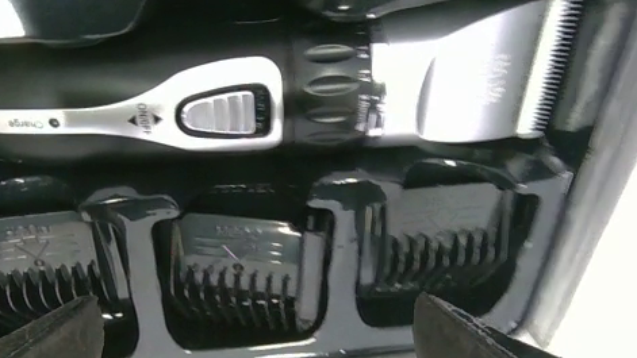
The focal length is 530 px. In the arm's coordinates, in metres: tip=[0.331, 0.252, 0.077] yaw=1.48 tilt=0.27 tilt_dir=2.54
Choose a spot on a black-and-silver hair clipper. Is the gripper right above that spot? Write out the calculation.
Black-and-silver hair clipper: pixel (211, 111)
Spot straight below the gripper: (250, 269)
Gap right in the image ≈ -0.009 m
Gap up in the image ≈ 0.052 m
Image right, in the arm's axes = (cos(yaw), sin(yaw)) = (cos(1.48), sin(1.48)) = (0.091, 0.996)
Image up, in the arm's axes = (-sin(yaw), cos(yaw)) = (-0.996, 0.091)
Move = gap right × image right + gap up × image up = -0.009 × (0.091, 0.996) + 0.052 × (-0.996, 0.091) = (-0.053, -0.004) m
Target = tip + move = (0.331, 0.252) + (-0.053, -0.004) = (0.278, 0.248) m
Distance to move = √((-0.053)² + (-0.004)²) = 0.053 m
Lined up (within 0.02 m)? 0.053 ≥ 0.02, so no
